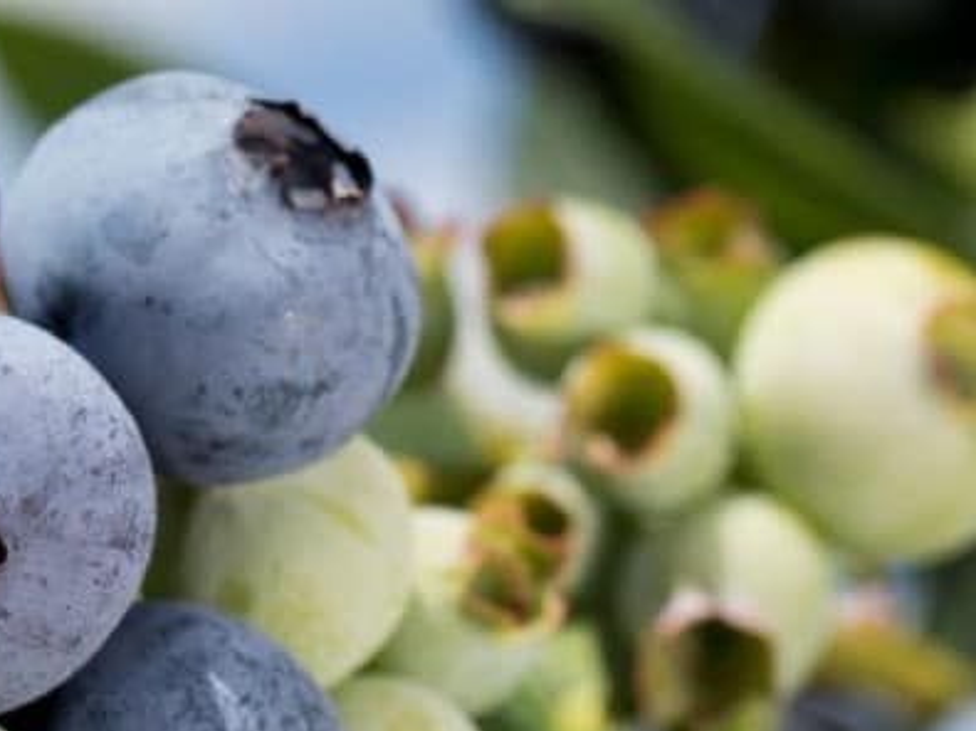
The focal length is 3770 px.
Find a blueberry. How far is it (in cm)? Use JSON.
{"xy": [216, 272], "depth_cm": 14.7}
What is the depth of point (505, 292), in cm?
19.8
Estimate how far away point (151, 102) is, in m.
0.152
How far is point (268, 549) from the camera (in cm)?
15.8
